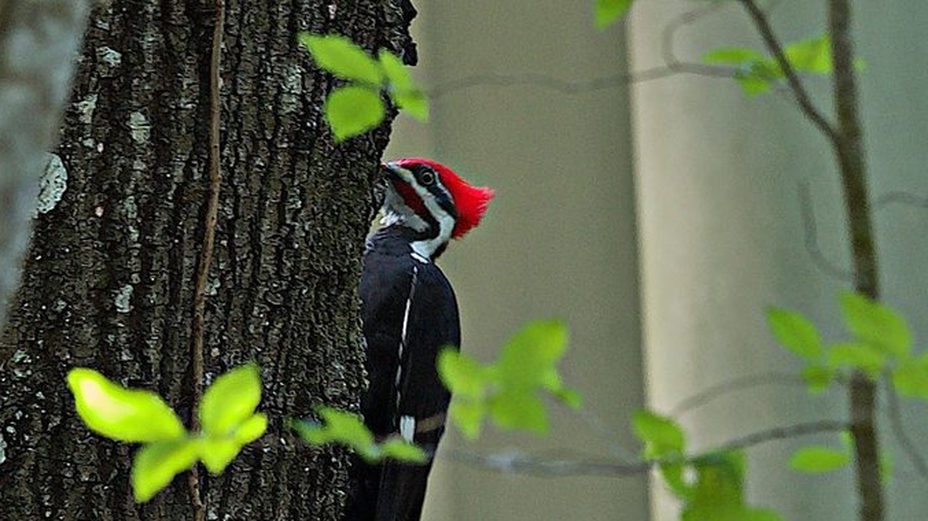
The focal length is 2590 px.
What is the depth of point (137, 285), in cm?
228.3
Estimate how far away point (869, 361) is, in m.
1.66
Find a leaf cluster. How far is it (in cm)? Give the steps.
Position in the image: (168, 428)
Edges: (81, 418), (267, 428)
Size in pixels = √((267 - 81)² + (428 - 418)²) = 186 px
Actual size ≈ 11.9 cm
Depth = focal length × actual size / size in pixels = 2590 × 11.9 / 186 = 165.7 cm
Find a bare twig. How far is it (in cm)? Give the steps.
Position in the image: (626, 464)
Edges: (442, 453), (846, 428)
Size in pixels = √((846 - 442)² + (453 - 428)²) = 405 px
Actual size ≈ 26.6 cm
Depth = focal length × actual size / size in pixels = 2590 × 26.6 / 405 = 170.1 cm
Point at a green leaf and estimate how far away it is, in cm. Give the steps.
Position in the image: (121, 409)
Edges: (66, 383), (183, 435)
Size in pixels = √((183 - 66)² + (435 - 383)²) = 128 px
Actual size ≈ 8.2 cm
Depth = focal length × actual size / size in pixels = 2590 × 8.2 / 128 = 165.9 cm
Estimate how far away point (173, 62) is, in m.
2.30
